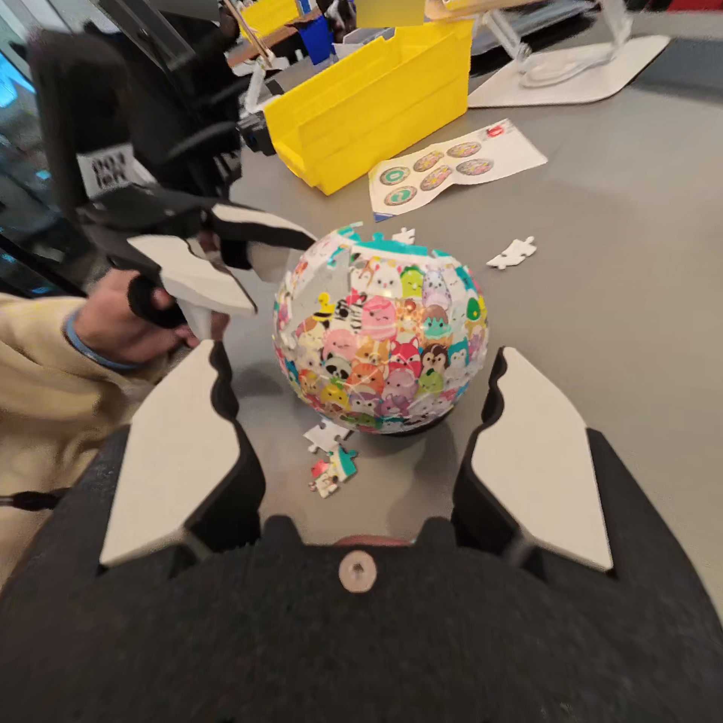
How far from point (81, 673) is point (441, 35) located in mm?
696

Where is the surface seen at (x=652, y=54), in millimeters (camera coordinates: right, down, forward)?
(378, -398, 394)

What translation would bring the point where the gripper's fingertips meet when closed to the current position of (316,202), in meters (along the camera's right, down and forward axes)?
(-0.072, -0.247, 0.347)

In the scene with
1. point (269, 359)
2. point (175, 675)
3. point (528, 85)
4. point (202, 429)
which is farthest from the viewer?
point (528, 85)

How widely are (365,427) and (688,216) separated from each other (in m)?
0.315

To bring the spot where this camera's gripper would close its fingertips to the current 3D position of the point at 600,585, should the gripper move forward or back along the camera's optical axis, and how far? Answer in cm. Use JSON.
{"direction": "back", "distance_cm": 9.2}

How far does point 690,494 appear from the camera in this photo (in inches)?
6.05

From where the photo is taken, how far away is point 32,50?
15.2 cm

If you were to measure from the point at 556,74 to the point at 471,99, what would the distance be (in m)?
0.121

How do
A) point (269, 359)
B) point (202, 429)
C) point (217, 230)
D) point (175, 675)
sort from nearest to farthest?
1. point (175, 675)
2. point (202, 429)
3. point (217, 230)
4. point (269, 359)

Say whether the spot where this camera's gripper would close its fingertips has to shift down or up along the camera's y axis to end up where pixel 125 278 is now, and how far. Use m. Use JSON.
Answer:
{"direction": "up", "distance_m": 0.052}

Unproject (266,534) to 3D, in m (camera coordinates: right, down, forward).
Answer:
(-0.018, 0.032, 0.057)

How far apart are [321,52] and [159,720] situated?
5.729 feet

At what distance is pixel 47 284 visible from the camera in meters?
2.690

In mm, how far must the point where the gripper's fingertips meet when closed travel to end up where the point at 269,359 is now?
200

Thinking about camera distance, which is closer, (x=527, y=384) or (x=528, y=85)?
(x=527, y=384)

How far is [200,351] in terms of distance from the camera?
0.111 metres

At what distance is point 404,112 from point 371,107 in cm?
5.7

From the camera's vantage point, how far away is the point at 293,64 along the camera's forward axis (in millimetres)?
1389

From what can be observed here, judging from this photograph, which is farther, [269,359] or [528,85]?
[528,85]

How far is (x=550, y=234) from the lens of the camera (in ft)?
0.935

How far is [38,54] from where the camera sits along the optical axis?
0.498 ft

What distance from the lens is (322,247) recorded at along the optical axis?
6.17 inches

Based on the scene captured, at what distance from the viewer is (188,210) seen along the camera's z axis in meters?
0.222

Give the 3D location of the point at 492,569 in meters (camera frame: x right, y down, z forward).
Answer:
(0.021, 0.034, 0.050)

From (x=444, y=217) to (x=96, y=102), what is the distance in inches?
12.14

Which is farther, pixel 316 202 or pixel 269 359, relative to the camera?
pixel 316 202
